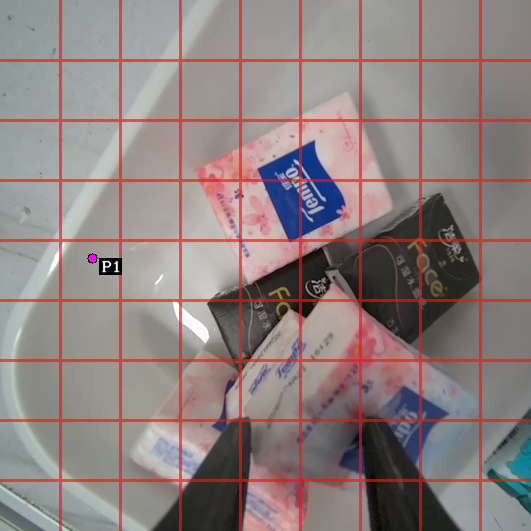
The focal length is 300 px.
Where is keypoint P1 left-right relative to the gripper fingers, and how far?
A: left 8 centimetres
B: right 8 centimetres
A

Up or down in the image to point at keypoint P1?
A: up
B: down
A

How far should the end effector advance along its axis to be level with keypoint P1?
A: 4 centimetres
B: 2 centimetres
A

